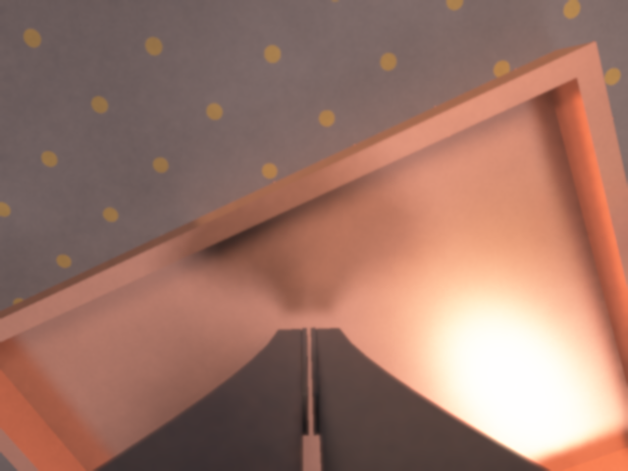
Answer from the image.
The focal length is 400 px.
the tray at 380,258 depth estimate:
4.6 inches
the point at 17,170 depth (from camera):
4.3 inches
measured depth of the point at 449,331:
4.9 inches
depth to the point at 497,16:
4.0 inches
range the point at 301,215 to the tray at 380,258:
1.0 inches
